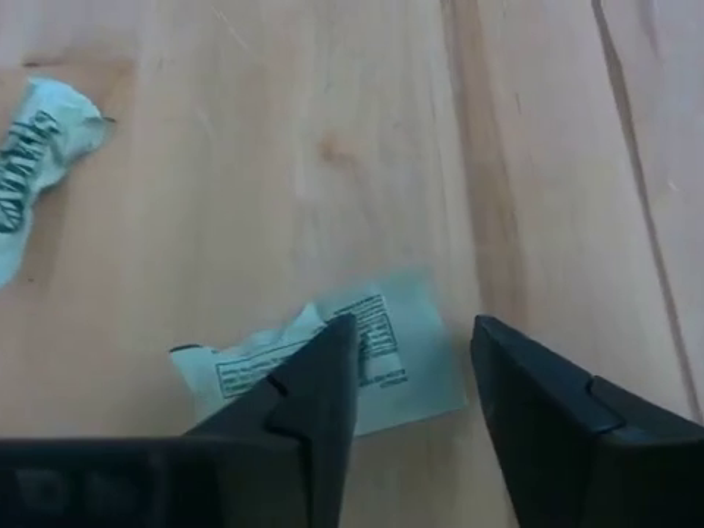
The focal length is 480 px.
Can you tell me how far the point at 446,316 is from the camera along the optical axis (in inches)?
4.32

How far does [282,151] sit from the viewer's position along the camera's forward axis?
12.4cm

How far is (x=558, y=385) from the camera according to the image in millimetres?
72

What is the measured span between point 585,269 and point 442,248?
0.03 m

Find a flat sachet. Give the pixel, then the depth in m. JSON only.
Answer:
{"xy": [392, 352], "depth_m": 0.107}

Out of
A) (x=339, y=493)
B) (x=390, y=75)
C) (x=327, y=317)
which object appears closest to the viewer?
(x=339, y=493)

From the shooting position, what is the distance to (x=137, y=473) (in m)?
0.04

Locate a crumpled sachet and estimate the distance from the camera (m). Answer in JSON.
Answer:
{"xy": [5, 185], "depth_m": 0.116}

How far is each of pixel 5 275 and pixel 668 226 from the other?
0.16m

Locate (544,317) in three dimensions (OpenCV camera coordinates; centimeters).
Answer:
(4.5, 1.2, 10.8)

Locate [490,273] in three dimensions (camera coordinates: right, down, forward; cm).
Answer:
(3.3, 0.2, 11.2)

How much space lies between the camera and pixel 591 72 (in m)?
0.12

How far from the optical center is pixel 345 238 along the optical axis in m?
0.12

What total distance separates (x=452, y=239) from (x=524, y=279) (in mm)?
19

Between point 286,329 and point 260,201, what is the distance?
0.03 meters

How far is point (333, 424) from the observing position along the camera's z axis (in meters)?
0.08

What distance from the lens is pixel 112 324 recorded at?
0.12 m

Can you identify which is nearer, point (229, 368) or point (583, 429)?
point (583, 429)

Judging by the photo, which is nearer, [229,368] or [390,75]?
[229,368]
